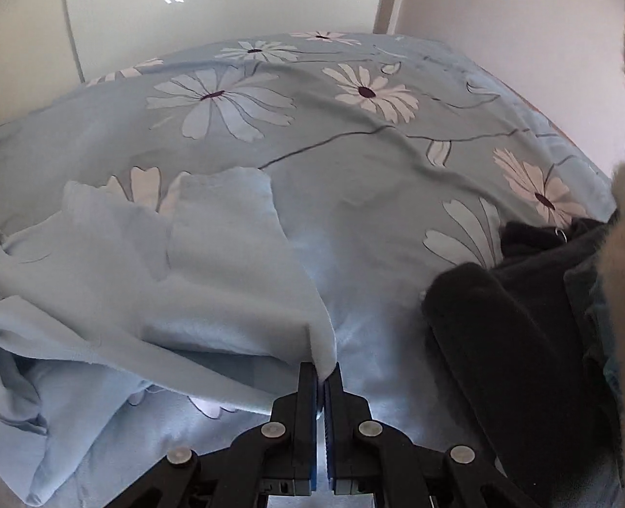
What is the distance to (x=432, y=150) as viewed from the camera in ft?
0.830

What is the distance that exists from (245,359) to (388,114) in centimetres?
26.3

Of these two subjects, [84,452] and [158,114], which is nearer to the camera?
[84,452]

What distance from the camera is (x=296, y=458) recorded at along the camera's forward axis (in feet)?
0.220

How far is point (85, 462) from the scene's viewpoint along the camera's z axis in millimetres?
101

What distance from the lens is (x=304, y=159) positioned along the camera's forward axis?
22.7 centimetres

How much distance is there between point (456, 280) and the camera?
14.9 centimetres

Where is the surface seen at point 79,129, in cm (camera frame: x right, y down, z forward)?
(-28.3, -16.7, 26.4)

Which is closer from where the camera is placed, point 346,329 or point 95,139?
point 346,329

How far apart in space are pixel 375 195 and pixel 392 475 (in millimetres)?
183

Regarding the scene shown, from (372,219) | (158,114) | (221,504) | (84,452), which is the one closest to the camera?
(221,504)

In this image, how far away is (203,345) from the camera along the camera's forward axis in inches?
5.39

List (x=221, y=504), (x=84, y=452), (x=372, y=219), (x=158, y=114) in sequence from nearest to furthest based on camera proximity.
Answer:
1. (x=221, y=504)
2. (x=84, y=452)
3. (x=372, y=219)
4. (x=158, y=114)

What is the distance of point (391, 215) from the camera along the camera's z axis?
0.200 metres

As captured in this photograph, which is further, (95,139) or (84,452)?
(95,139)

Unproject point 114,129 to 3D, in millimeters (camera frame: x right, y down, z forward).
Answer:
(-216, -146, 258)

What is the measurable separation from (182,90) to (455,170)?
1.018 feet

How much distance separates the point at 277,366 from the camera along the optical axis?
0.138m

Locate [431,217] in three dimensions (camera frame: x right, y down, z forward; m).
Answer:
(0.086, -0.028, 0.205)

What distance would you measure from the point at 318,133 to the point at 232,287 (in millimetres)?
164

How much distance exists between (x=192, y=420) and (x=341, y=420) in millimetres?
87

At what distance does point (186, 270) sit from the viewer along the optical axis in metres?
0.155

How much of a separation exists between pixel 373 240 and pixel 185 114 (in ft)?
0.757
